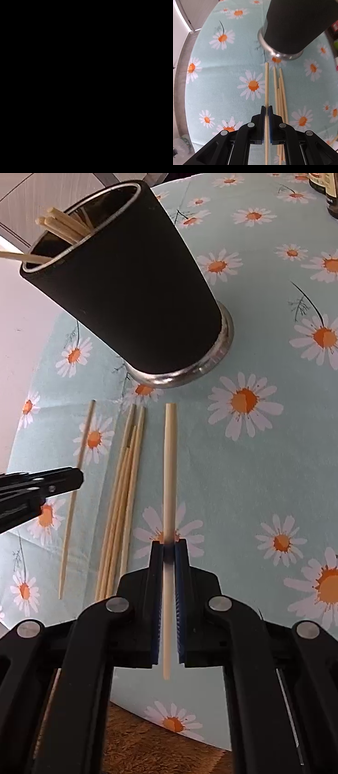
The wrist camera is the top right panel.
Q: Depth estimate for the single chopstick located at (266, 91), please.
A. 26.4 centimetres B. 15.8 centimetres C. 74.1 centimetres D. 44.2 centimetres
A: B
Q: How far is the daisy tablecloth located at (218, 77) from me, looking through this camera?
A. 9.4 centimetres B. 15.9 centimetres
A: B
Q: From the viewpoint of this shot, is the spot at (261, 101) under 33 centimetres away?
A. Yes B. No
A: A
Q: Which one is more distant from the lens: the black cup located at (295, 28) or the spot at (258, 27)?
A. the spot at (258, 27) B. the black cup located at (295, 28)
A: A
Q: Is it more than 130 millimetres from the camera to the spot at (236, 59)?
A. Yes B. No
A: A
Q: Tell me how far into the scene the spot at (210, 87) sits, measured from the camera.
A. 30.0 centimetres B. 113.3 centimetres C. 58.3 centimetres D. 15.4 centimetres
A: D
